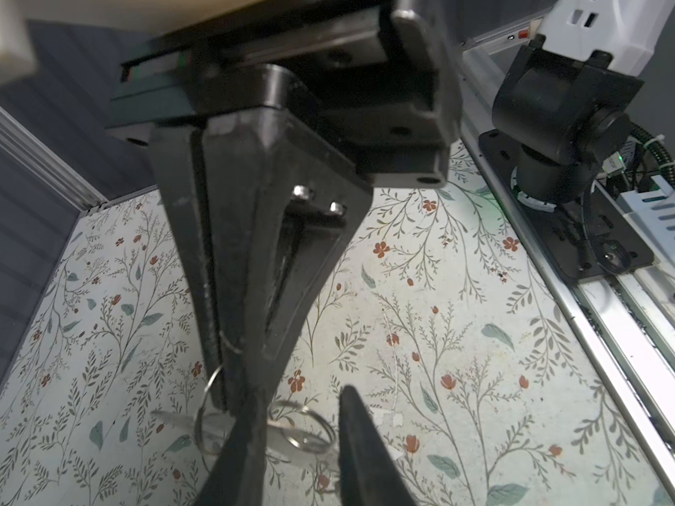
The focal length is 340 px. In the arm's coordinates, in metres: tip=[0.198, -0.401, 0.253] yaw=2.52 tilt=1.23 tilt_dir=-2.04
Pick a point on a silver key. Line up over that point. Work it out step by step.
Silver key: at (173, 419)
Going straight down, the gripper lands at: (418, 487)
Gap right in the picture ≈ -0.242 m
Gap up in the picture ≈ 0.064 m
Picture right, in the arm's axes = (cos(yaw), sin(yaw)) = (cos(2.52), sin(2.52)) = (-0.813, 0.582)
Picture up, in the arm's axes = (-sin(yaw), cos(yaw)) = (-0.582, -0.813)
Move = gap right · picture right + gap up · picture up = -0.242 · (-0.813, 0.582) + 0.064 · (-0.582, -0.813) = (0.159, -0.193) m
New position = tip + move = (0.198, -0.401) + (0.159, -0.193) = (0.357, -0.594) m
Length of the move = √(0.159² + (-0.193)²) = 0.250 m
Lined up before moving (within 0.02 m)? 0.250 ≥ 0.02, so no
